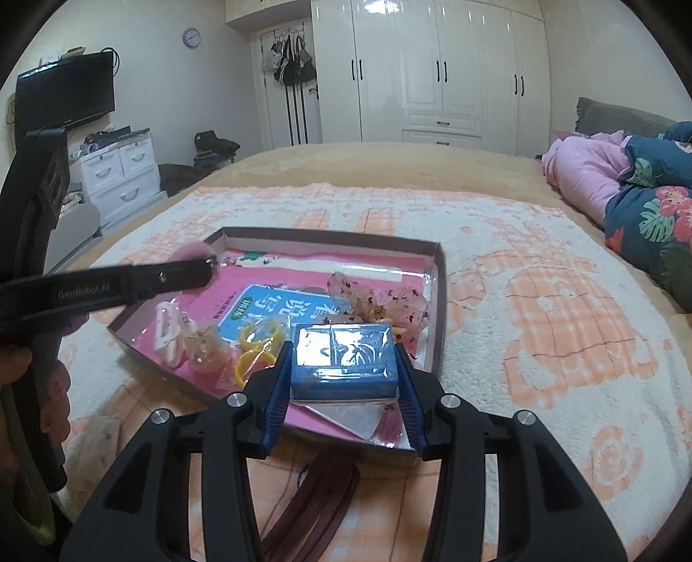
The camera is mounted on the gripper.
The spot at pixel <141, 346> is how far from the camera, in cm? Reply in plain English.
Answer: In this image, the depth of the spot at pixel <141, 346> is roughly 21.9 cm.
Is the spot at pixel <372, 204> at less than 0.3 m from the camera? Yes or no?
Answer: No
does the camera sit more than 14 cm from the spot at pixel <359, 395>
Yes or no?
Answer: No
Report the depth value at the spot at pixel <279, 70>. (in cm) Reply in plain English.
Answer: Measured from the camera, the spot at pixel <279, 70> is 233.0 cm away.
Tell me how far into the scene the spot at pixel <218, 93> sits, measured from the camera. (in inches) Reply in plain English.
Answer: The estimated depth of the spot at pixel <218, 93> from the camera is 79.0 in.
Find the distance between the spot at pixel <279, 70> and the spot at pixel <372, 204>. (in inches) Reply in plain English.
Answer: The vector from the spot at pixel <279, 70> to the spot at pixel <372, 204> has a length of 123.8 in.
